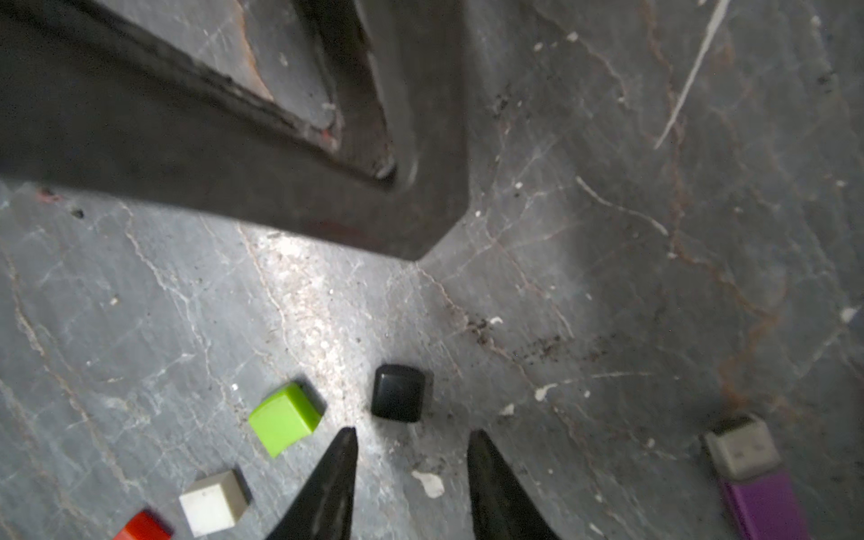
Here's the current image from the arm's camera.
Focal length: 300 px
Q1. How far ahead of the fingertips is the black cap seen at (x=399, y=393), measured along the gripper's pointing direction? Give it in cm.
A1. ~1.1 cm

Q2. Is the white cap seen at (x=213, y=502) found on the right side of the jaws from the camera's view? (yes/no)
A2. No

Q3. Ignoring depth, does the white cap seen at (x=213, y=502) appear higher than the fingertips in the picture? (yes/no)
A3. No

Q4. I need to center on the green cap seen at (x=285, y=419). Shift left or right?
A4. Left

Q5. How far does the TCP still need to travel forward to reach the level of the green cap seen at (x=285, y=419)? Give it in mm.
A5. ~8 mm

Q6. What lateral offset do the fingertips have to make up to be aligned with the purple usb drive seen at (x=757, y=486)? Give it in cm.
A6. Right: 10.5 cm

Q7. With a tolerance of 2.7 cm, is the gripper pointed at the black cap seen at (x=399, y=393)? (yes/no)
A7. Yes

